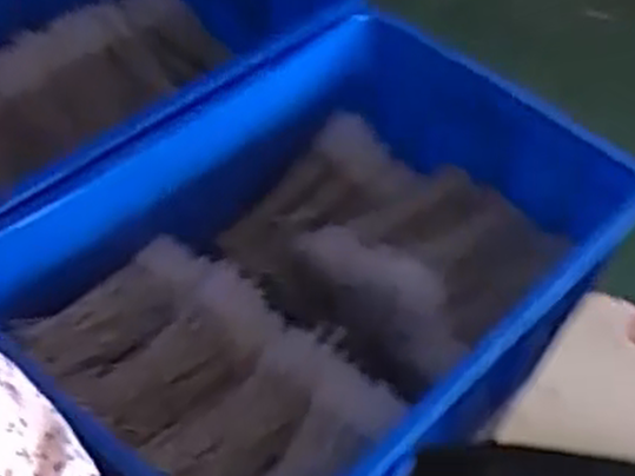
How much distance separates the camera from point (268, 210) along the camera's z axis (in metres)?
1.08

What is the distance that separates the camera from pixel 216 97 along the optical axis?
96.4cm

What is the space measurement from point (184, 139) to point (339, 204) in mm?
238

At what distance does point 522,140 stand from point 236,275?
0.37 meters

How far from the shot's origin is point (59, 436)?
34.5cm

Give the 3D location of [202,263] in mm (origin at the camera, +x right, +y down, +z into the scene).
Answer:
(-121, 27, 971)

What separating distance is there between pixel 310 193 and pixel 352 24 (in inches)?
7.70

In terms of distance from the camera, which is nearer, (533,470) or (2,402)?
(2,402)

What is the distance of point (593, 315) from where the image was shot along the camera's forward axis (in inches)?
22.47

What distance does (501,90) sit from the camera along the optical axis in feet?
3.44

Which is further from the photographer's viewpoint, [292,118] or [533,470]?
[292,118]

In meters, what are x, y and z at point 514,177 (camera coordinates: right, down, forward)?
(0.226, -0.069, 1.090)

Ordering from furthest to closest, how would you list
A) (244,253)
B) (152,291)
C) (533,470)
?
(244,253) → (152,291) → (533,470)

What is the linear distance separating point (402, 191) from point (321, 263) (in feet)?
0.54

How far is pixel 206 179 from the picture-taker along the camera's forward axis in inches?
39.38

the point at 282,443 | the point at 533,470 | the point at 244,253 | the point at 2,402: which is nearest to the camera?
the point at 2,402

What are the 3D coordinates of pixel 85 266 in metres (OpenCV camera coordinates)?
(-0.236, 0.029, 0.938)

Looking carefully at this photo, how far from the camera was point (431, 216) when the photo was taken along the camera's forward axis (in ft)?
3.58

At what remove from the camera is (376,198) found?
1098 millimetres

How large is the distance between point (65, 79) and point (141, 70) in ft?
0.33

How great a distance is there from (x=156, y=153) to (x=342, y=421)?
315 mm

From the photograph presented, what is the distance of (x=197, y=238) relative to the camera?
104.7 centimetres

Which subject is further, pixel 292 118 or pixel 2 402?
pixel 292 118
